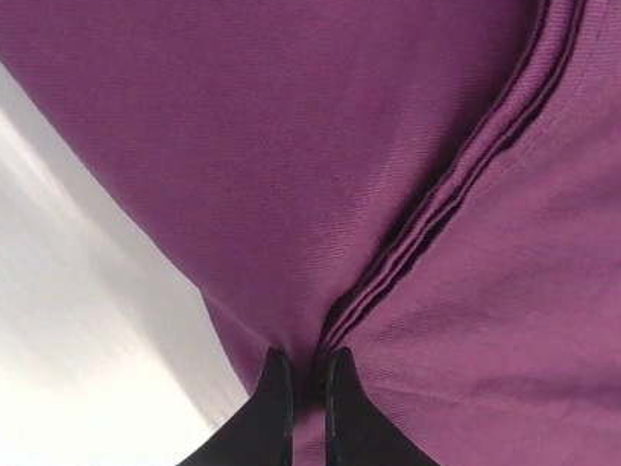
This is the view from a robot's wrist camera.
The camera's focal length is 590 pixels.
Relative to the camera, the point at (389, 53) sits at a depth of 5.6 in.
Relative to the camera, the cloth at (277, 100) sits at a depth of 5.4 in.
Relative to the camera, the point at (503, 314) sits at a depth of 6.5 in.
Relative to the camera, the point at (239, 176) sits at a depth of 5.5 in.
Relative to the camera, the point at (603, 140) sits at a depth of 6.3 in.
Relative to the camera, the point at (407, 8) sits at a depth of 5.5 in.
